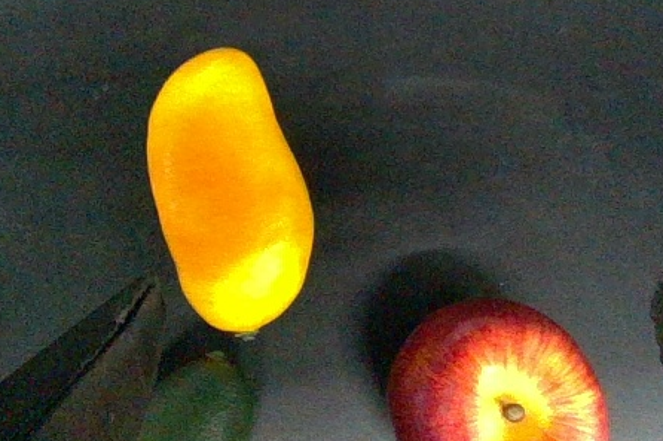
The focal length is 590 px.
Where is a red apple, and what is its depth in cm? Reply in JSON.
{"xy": [494, 395], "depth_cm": 19.8}
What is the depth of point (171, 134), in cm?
24.2
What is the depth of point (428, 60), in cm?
31.1
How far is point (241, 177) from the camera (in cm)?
23.5
